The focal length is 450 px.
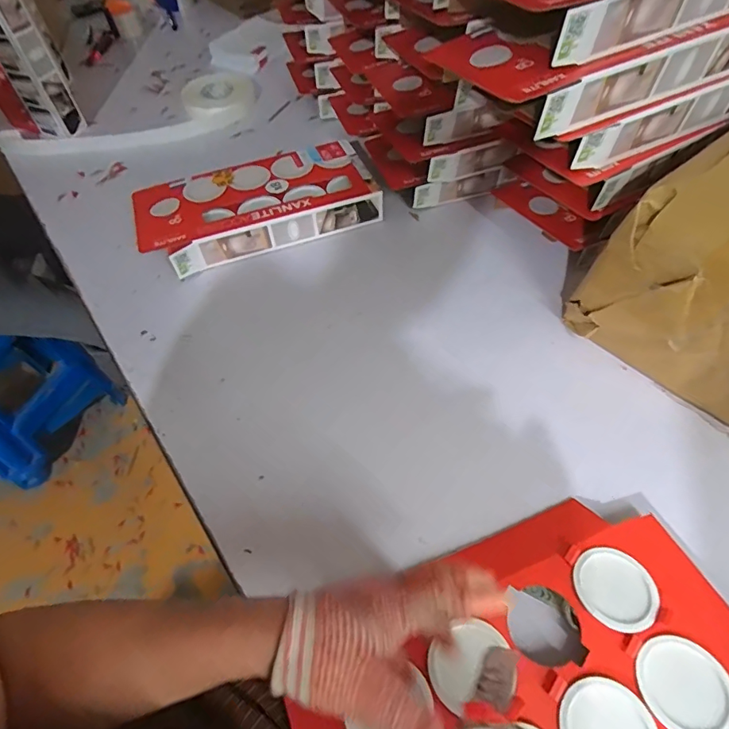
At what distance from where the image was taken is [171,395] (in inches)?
23.53

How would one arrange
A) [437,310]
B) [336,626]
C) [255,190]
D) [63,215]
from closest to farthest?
1. [336,626]
2. [437,310]
3. [255,190]
4. [63,215]

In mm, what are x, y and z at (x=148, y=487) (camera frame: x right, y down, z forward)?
(-633, 361, 1323)

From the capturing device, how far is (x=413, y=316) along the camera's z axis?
26.67 inches

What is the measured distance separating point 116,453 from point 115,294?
0.951 metres

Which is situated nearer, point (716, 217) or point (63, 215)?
point (716, 217)

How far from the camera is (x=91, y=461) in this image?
57.20 inches

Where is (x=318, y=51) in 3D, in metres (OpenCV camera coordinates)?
(-0.094, -0.632, 0.913)

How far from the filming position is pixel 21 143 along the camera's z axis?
0.974 metres

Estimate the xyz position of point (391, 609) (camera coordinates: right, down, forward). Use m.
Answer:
(0.017, 0.156, 0.287)

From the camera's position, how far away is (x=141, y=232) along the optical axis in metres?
0.717

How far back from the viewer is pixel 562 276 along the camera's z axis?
695 millimetres

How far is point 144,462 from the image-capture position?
1354 millimetres

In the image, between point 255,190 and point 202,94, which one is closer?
point 255,190

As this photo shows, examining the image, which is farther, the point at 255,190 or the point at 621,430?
the point at 255,190

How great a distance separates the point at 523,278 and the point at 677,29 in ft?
1.045

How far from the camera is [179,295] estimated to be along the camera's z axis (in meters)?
0.719

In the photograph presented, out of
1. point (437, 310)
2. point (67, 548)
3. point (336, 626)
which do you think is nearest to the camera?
point (336, 626)

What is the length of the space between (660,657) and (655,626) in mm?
24

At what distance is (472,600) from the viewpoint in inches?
11.12

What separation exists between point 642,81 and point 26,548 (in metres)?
1.658

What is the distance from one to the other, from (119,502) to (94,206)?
85.3 cm

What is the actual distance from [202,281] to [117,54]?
1.083m
